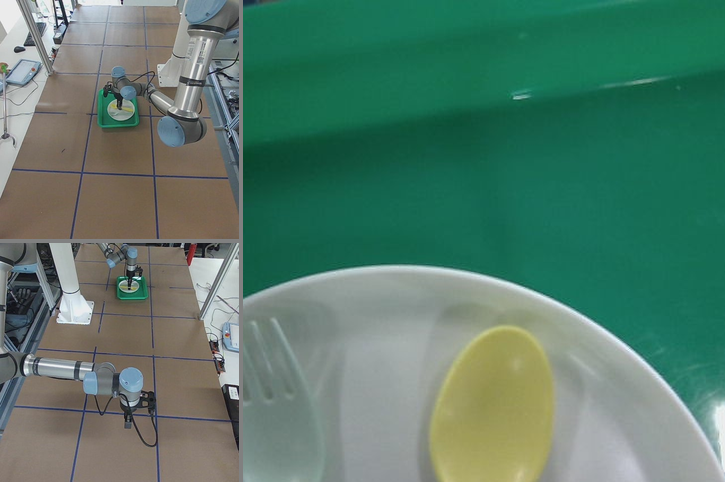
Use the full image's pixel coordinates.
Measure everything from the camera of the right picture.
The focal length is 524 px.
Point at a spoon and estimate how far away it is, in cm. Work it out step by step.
Location: (492, 423)
Endpoints: (428, 433), (552, 433)
Span in pixels = 552 - 428 = 124 px
Physical span: about 3.4 cm
Depth = focal length * physical span / span in pixels = 524 * 3.4 / 124 = 14.4 cm
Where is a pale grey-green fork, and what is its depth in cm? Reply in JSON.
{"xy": [268, 440], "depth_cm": 14.4}
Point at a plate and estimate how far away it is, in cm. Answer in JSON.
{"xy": [375, 328], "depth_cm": 14.5}
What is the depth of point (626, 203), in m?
0.154
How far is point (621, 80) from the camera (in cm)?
15.2
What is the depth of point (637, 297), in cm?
15.5
